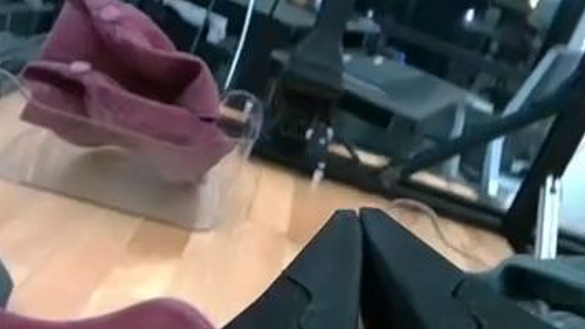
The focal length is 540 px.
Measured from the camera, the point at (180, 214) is 21.8 inches away.
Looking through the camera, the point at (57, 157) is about 20.5 inches away.
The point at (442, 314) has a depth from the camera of 2.5 inches.
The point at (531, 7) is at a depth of 122.3 inches.
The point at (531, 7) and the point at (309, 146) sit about 112.6 inches from each other.
